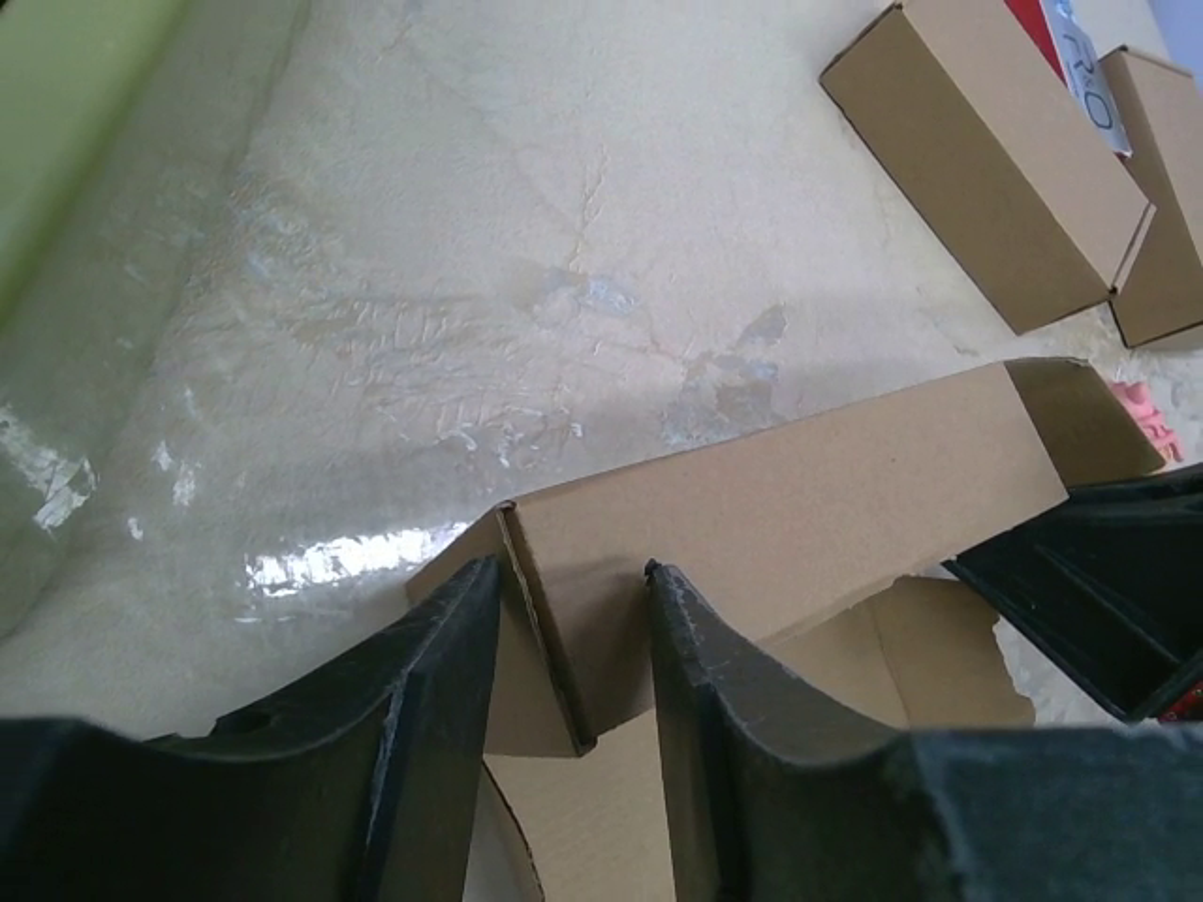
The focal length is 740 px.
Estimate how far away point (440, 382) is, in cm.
24.0
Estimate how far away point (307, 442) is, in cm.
21.6
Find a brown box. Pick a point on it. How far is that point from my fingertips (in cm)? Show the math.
Where the fingertips would meet: at (572, 578), depth ≈ 14.8 cm
Brown box: at (1158, 301), depth ≈ 43.5 cm
Ahead = object depth - fingertip depth = 43.5 - 14.8 = 28.7 cm
Right of the fingertips ≈ 33.6 cm
Down from the fingertips ≈ -11.8 cm
Total distance = √(ahead² + right² + down²) = √(28.7² + 33.6² + (-11.8)²) = 45.7 cm
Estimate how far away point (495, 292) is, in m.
0.258
